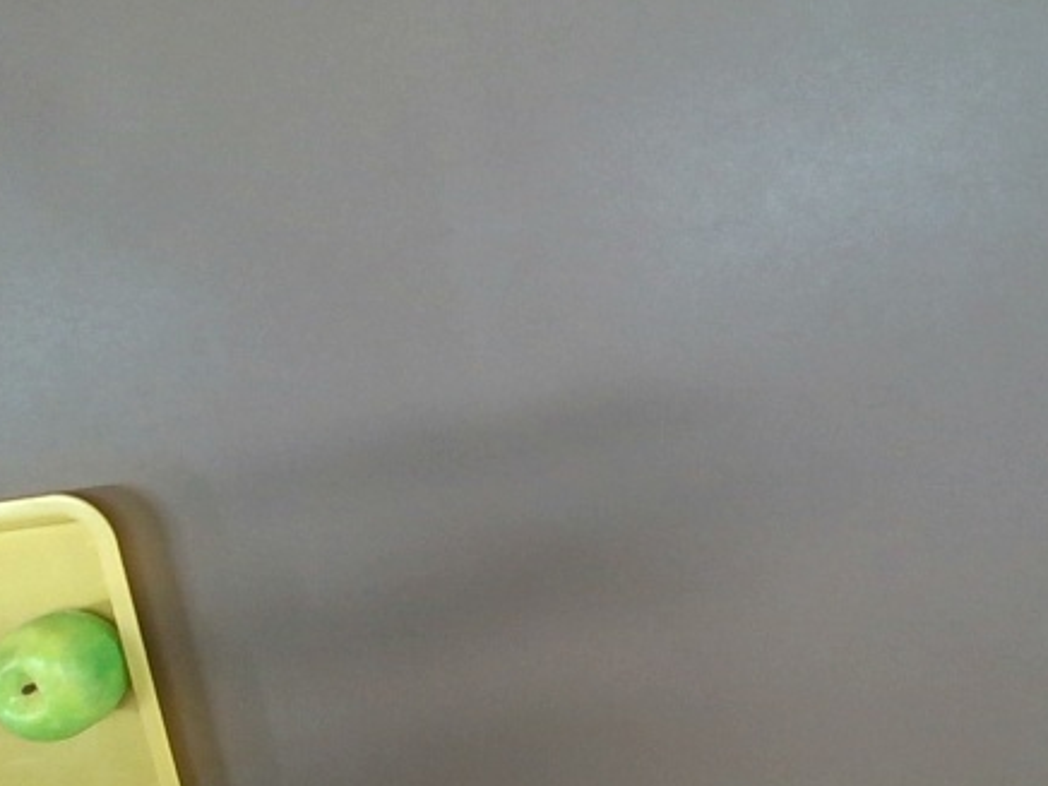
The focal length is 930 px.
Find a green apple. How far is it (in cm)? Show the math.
Pixel: (56, 676)
Edges: (29, 622), (83, 730)
Span in the image = √((83 − 29)² + (730 − 622)²) = 121 px
True span ≈ 7.7 cm
Distance = focal length × true span / span in the image = 930 × 7.7 / 121 = 59.2 cm
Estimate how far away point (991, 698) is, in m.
0.61
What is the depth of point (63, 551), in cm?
63.1
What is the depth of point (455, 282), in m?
0.58
